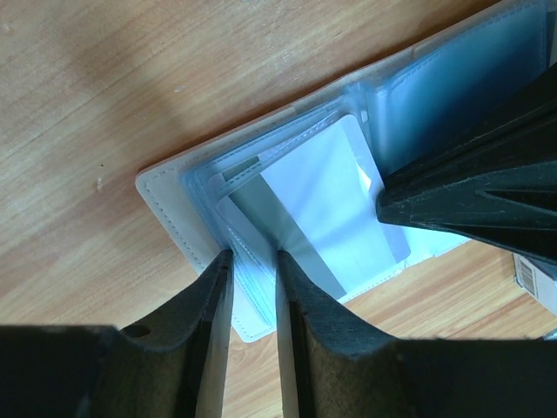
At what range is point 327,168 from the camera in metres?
0.136

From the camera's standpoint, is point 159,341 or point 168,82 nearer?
point 159,341

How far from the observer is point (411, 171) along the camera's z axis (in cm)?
13.9

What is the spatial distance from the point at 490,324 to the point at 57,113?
0.891ft

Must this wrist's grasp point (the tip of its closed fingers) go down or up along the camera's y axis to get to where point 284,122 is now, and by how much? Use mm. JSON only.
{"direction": "up", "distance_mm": 48}

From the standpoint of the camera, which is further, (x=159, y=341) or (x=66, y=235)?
(x=66, y=235)

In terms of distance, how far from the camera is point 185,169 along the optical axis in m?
0.124

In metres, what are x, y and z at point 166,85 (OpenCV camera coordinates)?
(-0.034, -0.037, 0.112)

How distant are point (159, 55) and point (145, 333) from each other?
78 mm

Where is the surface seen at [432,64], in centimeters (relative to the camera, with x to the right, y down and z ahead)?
(5.2, -4.9, 13.0)

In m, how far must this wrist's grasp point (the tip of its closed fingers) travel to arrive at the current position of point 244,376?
0.090

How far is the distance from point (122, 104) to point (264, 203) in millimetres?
57

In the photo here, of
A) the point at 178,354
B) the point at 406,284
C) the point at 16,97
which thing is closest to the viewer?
the point at 178,354

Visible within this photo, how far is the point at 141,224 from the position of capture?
13.4cm

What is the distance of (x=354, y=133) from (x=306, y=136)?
0.058 ft

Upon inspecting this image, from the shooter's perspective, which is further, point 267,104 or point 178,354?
point 267,104

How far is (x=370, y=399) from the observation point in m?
0.042

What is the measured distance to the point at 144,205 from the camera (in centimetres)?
13.0

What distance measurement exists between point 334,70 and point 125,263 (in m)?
0.103

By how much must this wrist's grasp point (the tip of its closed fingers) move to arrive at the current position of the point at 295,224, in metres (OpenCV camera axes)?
(0.017, -0.013, -0.004)

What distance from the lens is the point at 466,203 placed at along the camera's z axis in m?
0.132

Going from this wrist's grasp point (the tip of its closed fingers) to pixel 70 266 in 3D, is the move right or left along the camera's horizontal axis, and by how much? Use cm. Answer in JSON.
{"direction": "left", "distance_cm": 6.6}

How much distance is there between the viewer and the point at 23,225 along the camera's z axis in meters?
0.120

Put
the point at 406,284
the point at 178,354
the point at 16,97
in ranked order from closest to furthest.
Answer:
the point at 178,354
the point at 16,97
the point at 406,284

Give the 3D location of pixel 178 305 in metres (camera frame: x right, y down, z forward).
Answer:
(-0.024, 0.023, 0.088)

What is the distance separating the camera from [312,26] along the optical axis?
0.117 metres

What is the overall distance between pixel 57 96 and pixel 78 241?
0.169ft
